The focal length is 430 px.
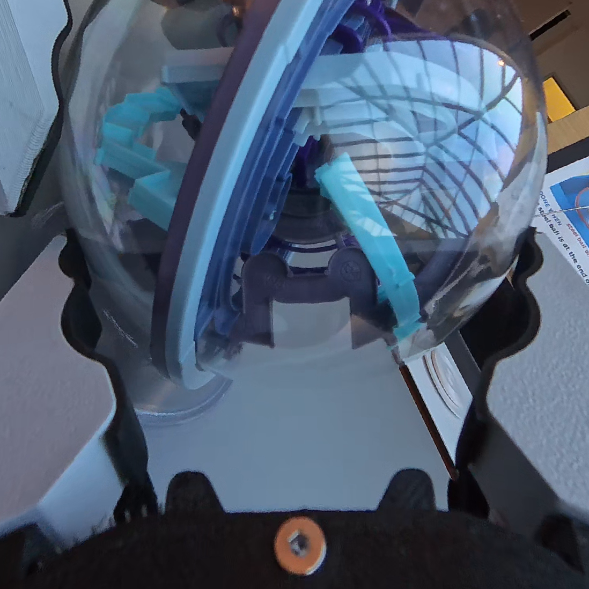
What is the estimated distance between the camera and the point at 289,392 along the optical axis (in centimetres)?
25.2

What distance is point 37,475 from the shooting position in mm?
66

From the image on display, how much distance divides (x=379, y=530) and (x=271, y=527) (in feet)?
0.04

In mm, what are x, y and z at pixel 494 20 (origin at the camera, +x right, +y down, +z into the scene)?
(49, -67, 97)

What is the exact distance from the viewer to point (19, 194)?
105 mm

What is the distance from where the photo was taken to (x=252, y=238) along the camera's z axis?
0.09 meters

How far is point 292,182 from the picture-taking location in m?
0.09

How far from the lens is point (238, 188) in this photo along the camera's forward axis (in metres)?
0.08

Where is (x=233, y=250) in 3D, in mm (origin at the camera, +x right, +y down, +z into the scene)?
(-13, -10, 91)

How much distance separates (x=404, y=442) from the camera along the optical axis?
340 millimetres

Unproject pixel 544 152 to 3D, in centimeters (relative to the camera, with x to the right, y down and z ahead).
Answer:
(6.6, -3.8, 10.8)

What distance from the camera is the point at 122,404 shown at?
0.07 metres

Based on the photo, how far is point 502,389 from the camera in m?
0.07
